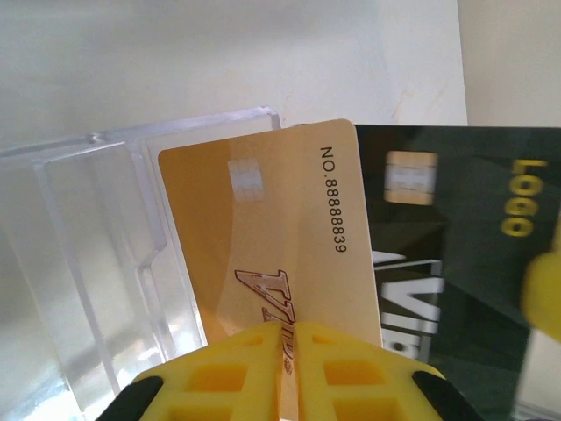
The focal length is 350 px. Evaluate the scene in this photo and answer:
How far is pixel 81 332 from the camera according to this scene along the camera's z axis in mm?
110

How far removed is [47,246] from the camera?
0.103m

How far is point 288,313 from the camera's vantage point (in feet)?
0.295

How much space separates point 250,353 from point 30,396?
7.8 centimetres

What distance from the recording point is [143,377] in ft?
0.209

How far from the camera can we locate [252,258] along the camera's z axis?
9.0 centimetres

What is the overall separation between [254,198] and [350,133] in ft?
0.091

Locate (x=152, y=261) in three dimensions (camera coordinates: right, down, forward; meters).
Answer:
(-0.048, 0.019, 0.128)

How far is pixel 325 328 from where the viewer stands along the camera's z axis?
84 millimetres

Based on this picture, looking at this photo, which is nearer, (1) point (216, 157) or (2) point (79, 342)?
(1) point (216, 157)

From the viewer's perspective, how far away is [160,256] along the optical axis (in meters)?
0.130

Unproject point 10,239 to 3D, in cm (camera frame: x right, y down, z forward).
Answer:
(-7.6, 0.8, 9.6)

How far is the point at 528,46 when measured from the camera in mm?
400

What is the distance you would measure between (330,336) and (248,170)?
0.143ft

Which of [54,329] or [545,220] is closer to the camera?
[545,220]

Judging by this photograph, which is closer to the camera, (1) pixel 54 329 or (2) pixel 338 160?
(2) pixel 338 160

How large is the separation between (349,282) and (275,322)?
2.3 cm

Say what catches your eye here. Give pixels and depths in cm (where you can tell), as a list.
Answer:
- gold credit card [263, 228]: 8.6 cm
- black credit card [456, 246]
- clear plastic box [96, 263]
